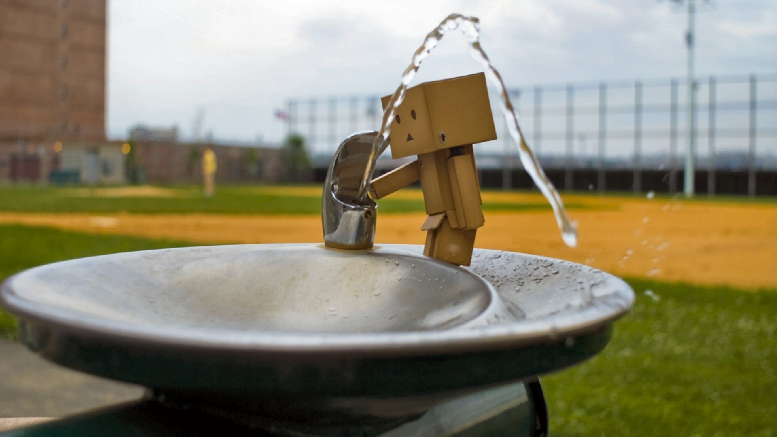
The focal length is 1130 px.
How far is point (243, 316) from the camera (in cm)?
73.9
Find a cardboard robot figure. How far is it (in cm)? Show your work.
Pixel: (443, 160)
Edges: (441, 81), (444, 259)
Size in pixels = sqrt((444 - 441)^2 + (259 - 81)^2) = 178 px
Actual size ≈ 12.2 cm
Distance = focal length * actual size / size in pixels = 1130 * 12.2 / 178 = 77.4 cm
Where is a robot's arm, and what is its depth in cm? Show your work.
Pixel: (465, 188)
Edges: (460, 148), (471, 229)
Size in pixels = sqrt((471 - 460)^2 + (229 - 148)^2) = 82 px
Actual size ≈ 5.6 cm
Distance = focal length * actual size / size in pixels = 1130 * 5.6 / 82 = 77.2 cm
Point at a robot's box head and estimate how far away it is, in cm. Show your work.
Pixel: (441, 116)
Edges: (390, 134), (488, 100)
Size in pixels = sqrt((488 - 390)^2 + (134 - 100)^2) = 104 px
Actual size ≈ 6.9 cm
Distance = focal length * actual size / size in pixels = 1130 * 6.9 / 104 = 75.0 cm
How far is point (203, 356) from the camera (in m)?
0.551
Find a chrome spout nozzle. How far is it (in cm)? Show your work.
Pixel: (346, 197)
Edges: (344, 248), (355, 133)
Size in pixels = sqrt((355 - 344)^2 + (248 - 133)^2) = 116 px
Actual size ≈ 8.2 cm
Distance = focal length * actual size / size in pixels = 1130 * 8.2 / 116 = 79.9 cm
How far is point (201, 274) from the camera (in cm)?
76.0
